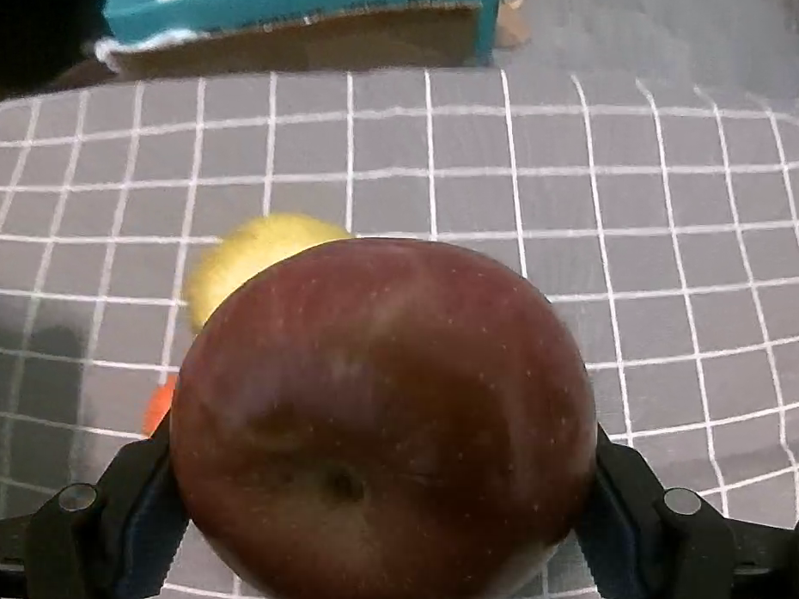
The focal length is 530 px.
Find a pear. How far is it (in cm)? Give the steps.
Pixel: (271, 239)
Endpoints: (187, 298), (316, 218)
Size in the image = sqrt((316 - 187)^2 + (298 - 218)^2) = 152 px
Physical size: about 5.5 cm
Depth = focal length * physical size / size in the image = 530 * 5.5 / 152 = 19.2 cm
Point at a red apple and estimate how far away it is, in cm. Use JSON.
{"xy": [385, 424], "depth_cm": 7.2}
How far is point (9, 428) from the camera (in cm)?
20.2
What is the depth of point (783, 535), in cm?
6.1
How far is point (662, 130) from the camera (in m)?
0.25
